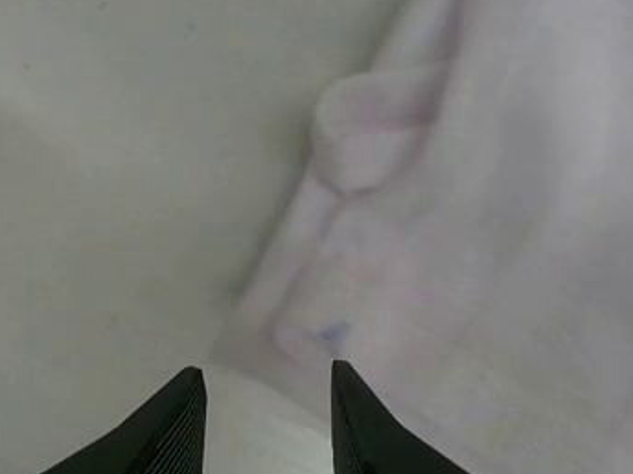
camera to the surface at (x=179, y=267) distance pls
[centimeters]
22.9cm
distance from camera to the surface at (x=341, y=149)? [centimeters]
22.0cm
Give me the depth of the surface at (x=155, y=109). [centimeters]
22.8cm
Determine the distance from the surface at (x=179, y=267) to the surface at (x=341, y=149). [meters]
0.063m
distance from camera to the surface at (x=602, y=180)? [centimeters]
21.2cm
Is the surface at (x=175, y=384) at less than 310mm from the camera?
yes
